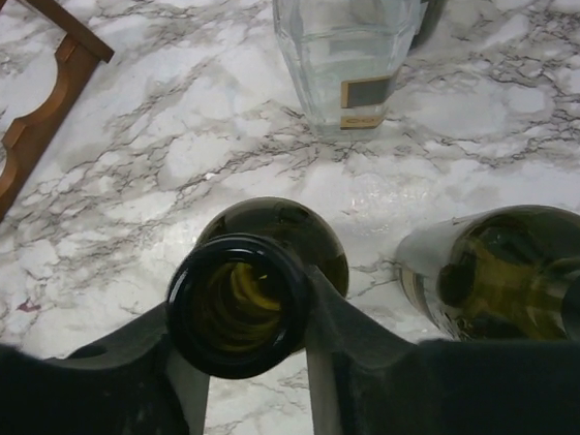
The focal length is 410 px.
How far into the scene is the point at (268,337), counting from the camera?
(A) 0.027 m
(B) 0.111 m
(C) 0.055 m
(B)
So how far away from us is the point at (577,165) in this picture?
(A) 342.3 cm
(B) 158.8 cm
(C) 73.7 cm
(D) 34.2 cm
(D)
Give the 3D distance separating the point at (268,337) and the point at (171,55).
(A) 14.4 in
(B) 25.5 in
(A)
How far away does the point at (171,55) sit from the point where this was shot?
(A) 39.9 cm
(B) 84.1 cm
(A)
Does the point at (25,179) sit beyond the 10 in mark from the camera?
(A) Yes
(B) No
(A)
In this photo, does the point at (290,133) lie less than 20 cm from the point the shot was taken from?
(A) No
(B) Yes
(A)
